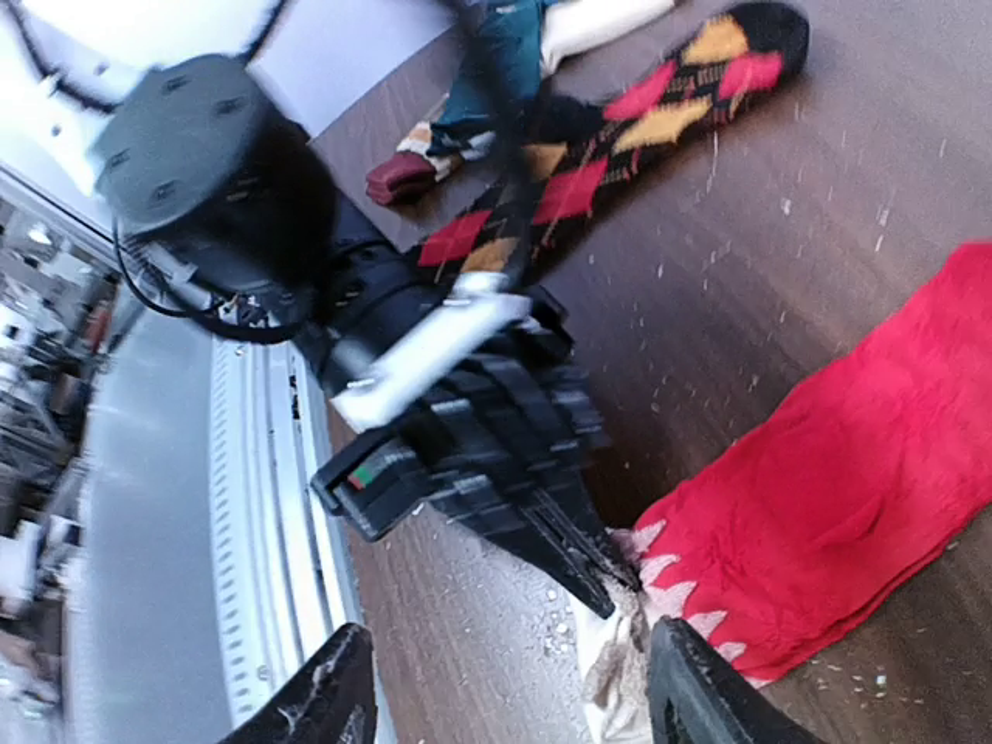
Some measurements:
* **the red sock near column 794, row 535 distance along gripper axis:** 51 mm
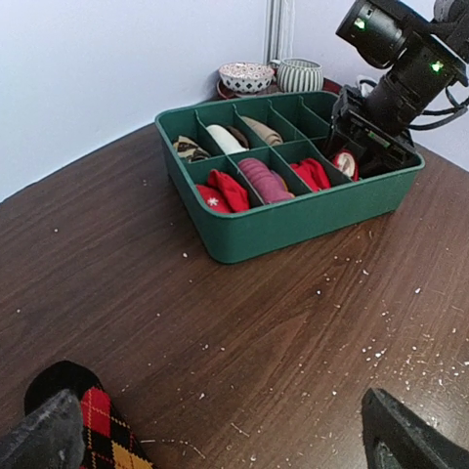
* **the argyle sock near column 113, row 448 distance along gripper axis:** 65 mm
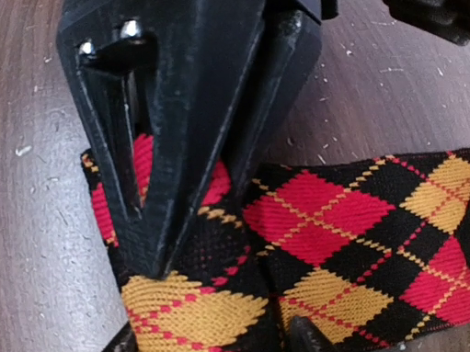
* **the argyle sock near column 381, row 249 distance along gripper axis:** 19 mm
